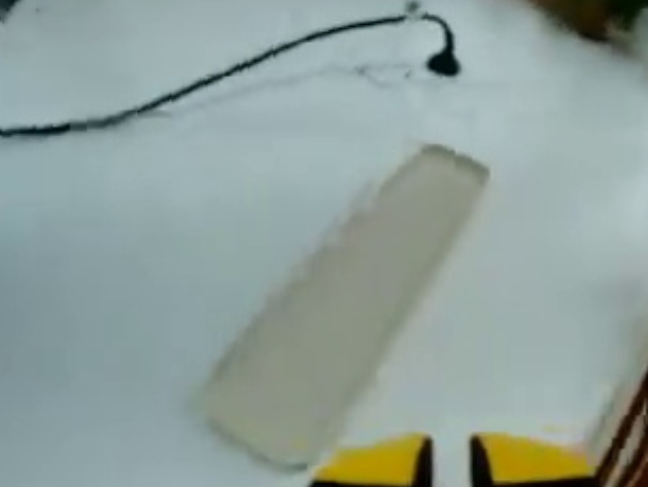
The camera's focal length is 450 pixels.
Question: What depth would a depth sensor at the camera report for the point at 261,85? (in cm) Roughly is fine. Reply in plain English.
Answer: The distance between the lens and the point at 261,85 is 36 cm.

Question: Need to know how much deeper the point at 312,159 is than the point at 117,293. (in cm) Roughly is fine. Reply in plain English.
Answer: Depth-wise, the point at 312,159 exceeds the point at 117,293 by 9 cm.

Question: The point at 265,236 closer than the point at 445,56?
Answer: yes

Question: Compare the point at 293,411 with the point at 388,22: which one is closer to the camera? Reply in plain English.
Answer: In this photo, of the point at 293,411 and the point at 388,22, the one closer to the camera is the point at 293,411.

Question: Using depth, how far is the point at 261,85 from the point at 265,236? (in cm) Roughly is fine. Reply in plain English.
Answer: The real-world distance between the point at 261,85 and the point at 265,236 is approximately 18 cm.

